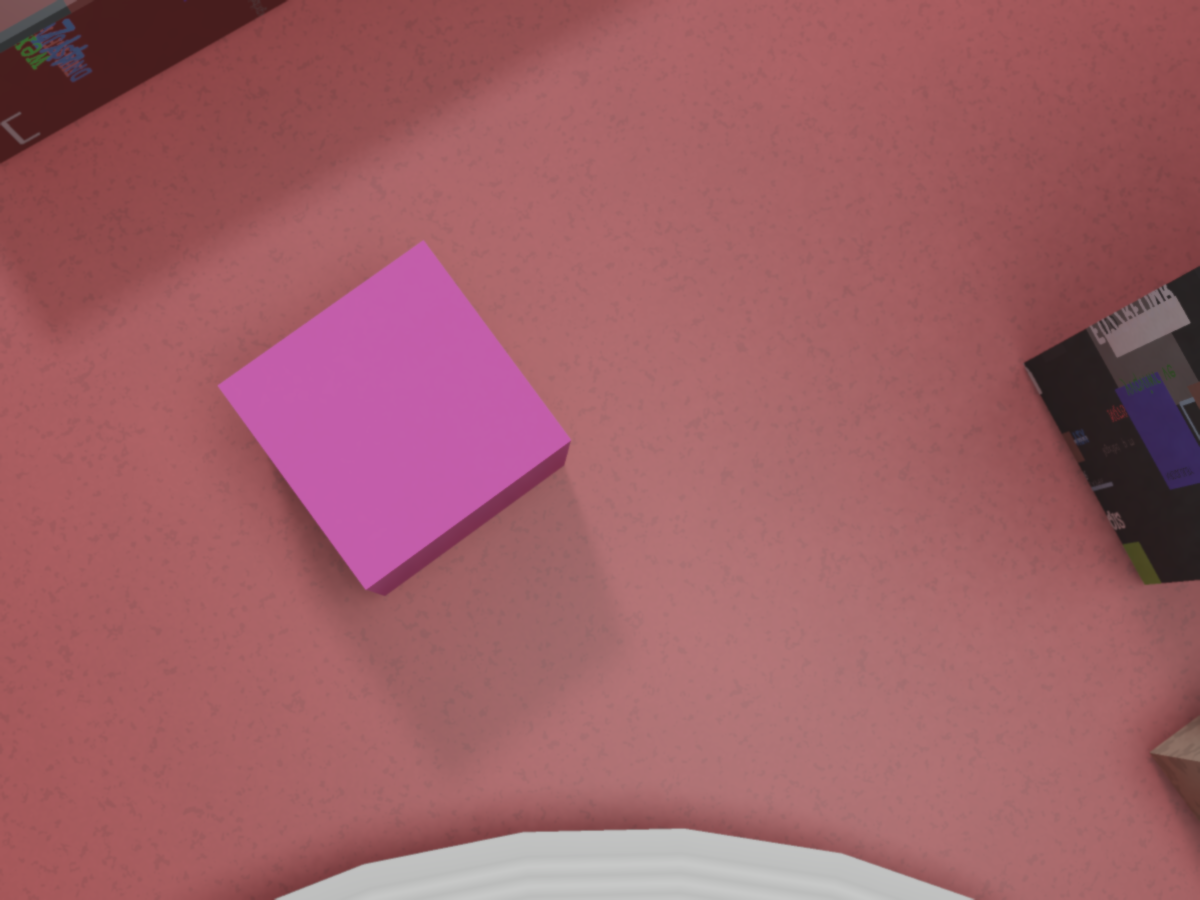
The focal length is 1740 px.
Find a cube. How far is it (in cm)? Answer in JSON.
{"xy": [398, 420], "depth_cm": 23.1}
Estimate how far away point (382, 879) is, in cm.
23.9
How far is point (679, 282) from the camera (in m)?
0.269
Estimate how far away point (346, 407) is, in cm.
23.1
